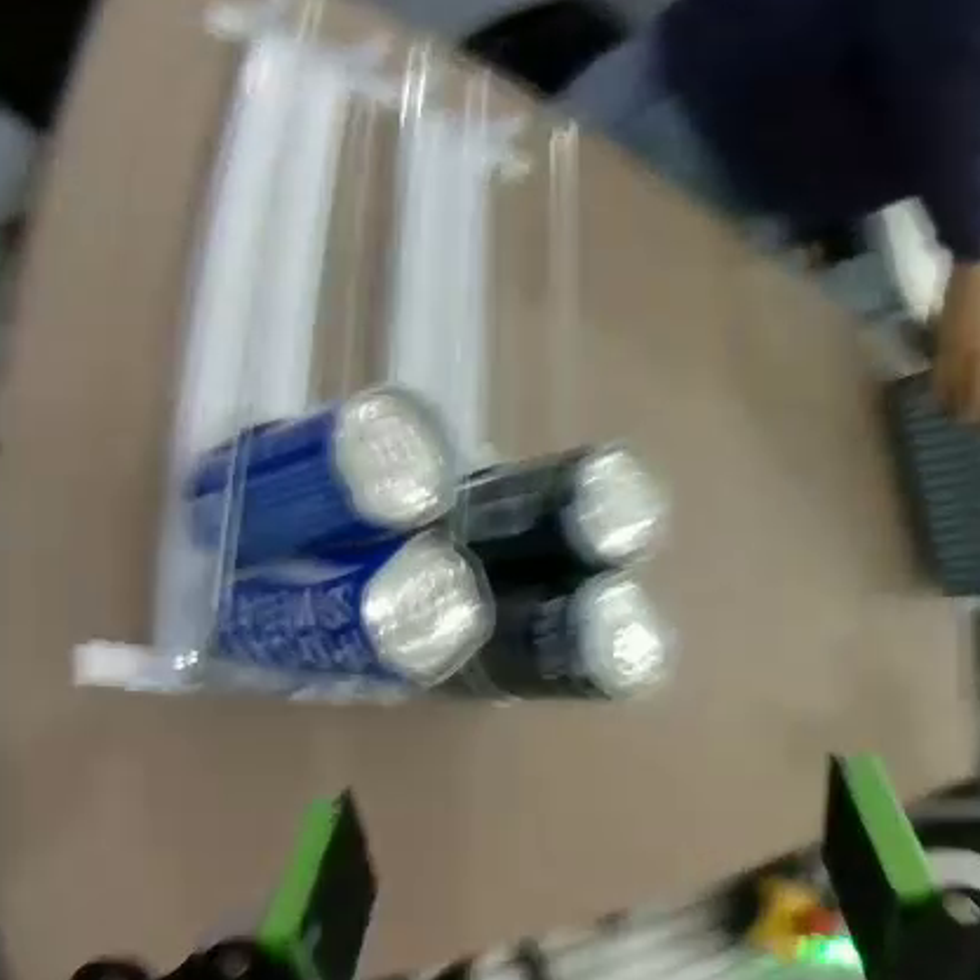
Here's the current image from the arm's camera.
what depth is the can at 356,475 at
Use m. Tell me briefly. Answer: The estimated depth of the can at 356,475 from the camera is 0.269 m.
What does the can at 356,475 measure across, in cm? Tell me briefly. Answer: The can at 356,475 measures 4.8 cm across.
